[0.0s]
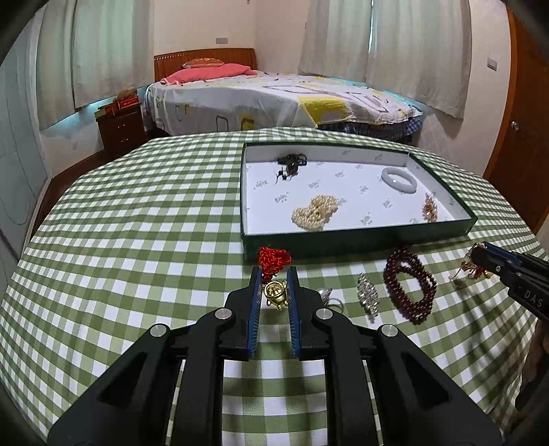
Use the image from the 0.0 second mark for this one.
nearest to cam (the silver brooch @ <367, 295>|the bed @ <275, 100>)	silver brooch
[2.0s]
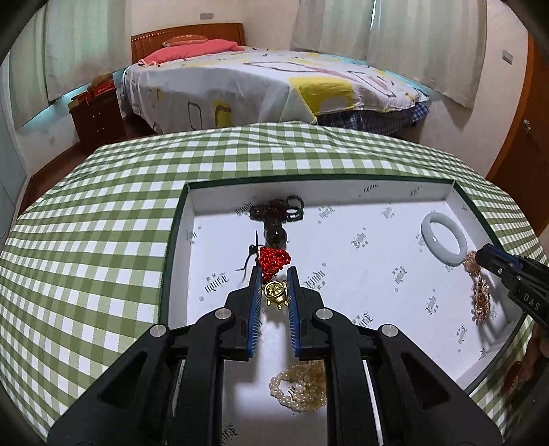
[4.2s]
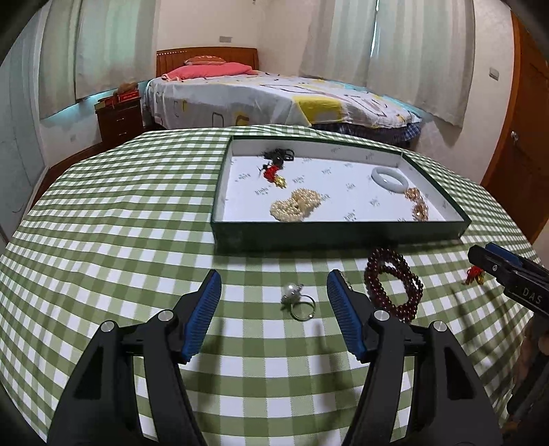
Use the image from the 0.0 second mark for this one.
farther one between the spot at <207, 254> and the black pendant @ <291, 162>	black pendant @ <291, 162>
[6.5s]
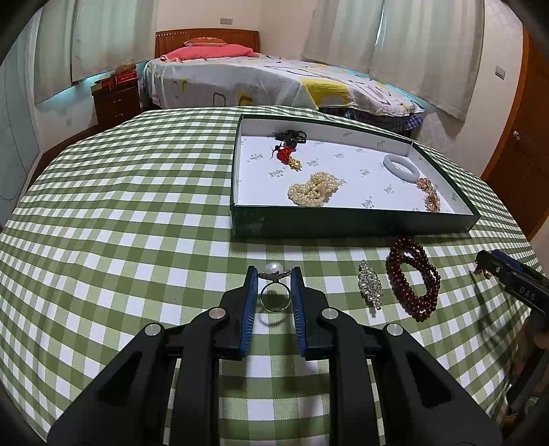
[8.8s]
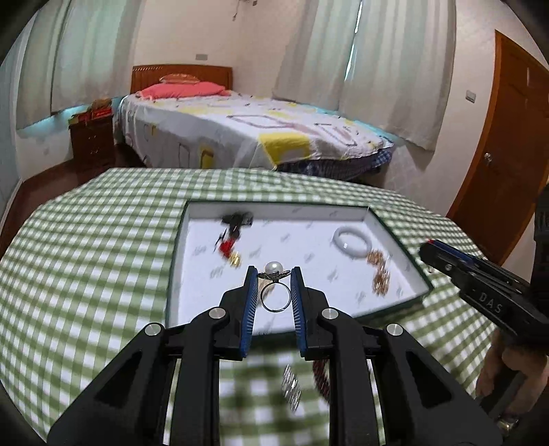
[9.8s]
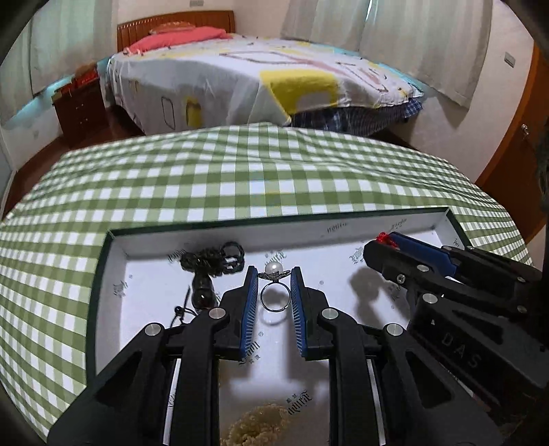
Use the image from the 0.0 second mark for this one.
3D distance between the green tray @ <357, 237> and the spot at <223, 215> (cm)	14.8
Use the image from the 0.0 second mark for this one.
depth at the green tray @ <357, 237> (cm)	18.2
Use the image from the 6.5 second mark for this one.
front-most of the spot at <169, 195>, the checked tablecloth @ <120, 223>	checked tablecloth @ <120, 223>
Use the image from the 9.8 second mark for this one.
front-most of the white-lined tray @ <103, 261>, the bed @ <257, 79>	white-lined tray
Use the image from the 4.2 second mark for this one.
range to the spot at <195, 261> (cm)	17.2
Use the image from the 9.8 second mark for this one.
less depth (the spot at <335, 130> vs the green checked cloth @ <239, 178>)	green checked cloth @ <239, 178>
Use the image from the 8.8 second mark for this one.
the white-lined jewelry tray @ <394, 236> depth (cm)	31.5
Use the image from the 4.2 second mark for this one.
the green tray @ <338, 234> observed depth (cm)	17.8
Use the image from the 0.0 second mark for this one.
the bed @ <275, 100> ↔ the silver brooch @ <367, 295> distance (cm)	59.6
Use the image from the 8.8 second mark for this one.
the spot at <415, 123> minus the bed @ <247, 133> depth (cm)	68.7
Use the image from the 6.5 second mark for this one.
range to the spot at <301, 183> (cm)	23.0
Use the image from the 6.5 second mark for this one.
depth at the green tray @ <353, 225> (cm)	16.8
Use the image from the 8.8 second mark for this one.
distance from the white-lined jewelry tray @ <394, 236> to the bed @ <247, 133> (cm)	45.2
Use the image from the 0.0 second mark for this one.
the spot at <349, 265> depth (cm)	19.2
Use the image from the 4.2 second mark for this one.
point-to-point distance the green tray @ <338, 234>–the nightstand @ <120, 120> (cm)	213.2
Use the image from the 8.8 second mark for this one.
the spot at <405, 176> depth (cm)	150.6
